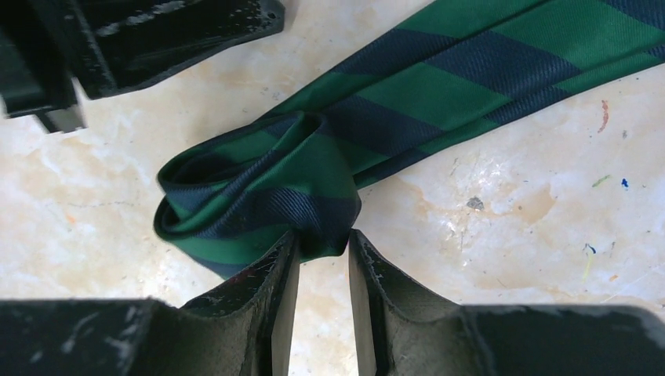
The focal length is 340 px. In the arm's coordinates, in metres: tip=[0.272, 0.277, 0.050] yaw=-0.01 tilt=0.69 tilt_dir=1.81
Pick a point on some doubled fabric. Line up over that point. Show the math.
Doubled fabric: pixel (483, 59)
Where the gripper would land: (323, 236)
Error right in the picture ~ 0.063 m
Error up in the picture ~ 0.076 m
Picture right, in the arm's axes = (cos(yaw), sin(yaw)) = (cos(-0.01), sin(-0.01)) = (1.000, -0.010)
Picture up, in the arm's axes = (-sin(yaw), cos(yaw)) = (0.010, 1.000)
Move = error right * picture right + error up * picture up = 0.063 * (1.000, -0.010) + 0.076 * (0.010, 1.000) = (0.064, 0.075) m
Goal = tip + move = (0.272, 0.277) + (0.064, 0.075) = (0.336, 0.352) m
Length of the move = sqrt(0.064**2 + 0.075**2) = 0.099 m
Already lined up (within 0.02 m)? 0.099 >= 0.02, so no
